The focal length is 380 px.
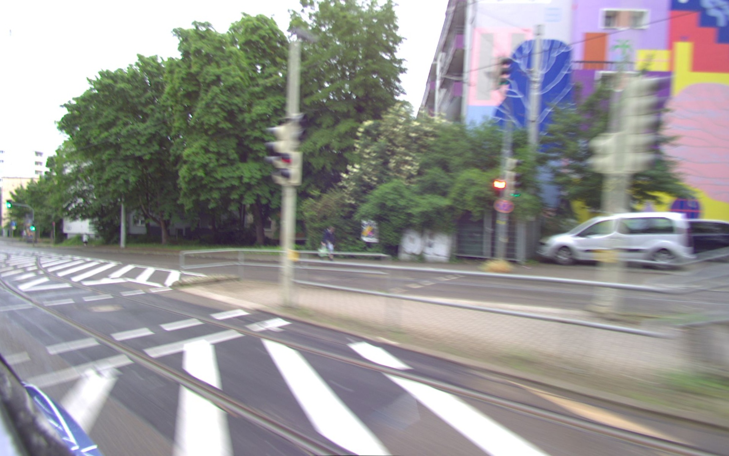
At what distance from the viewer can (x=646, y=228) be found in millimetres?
11887

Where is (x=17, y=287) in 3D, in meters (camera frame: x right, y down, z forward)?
(-9.25, 1.60, 10.26)

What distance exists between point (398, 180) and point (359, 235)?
12.5 ft

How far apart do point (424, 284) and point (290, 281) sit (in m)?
3.59

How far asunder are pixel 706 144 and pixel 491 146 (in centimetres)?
1034

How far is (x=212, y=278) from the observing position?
34.6ft

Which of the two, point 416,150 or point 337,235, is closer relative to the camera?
point 416,150

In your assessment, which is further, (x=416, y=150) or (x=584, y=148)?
(x=416, y=150)

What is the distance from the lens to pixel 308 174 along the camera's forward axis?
29.4m

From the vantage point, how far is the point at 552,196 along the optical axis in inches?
712

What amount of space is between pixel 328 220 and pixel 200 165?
11144mm

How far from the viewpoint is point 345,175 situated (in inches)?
746

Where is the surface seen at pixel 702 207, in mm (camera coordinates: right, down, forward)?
(15626, -865, 17245)

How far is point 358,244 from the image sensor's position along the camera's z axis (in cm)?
1858

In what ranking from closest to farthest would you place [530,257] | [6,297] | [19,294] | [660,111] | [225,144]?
[660,111]
[6,297]
[19,294]
[530,257]
[225,144]

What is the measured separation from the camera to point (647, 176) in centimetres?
1395

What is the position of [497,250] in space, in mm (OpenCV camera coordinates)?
(5439, 920, 14813)

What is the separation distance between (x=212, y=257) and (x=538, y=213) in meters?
18.1

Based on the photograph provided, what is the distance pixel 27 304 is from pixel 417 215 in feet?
40.7

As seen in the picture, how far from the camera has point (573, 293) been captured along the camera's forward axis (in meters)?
7.80

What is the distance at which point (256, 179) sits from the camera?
82.8 ft

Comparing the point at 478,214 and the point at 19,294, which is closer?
the point at 19,294

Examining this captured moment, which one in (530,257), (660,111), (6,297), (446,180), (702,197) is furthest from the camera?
(702,197)
